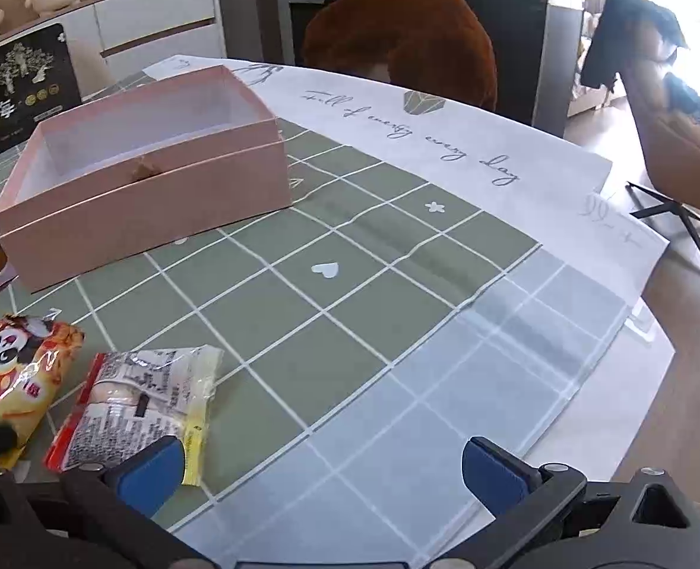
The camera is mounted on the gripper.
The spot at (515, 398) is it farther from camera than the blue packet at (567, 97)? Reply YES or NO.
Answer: I can't find the blue packet in this picture.
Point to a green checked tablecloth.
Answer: (375, 315)
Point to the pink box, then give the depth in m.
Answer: (149, 172), 0.24 meters
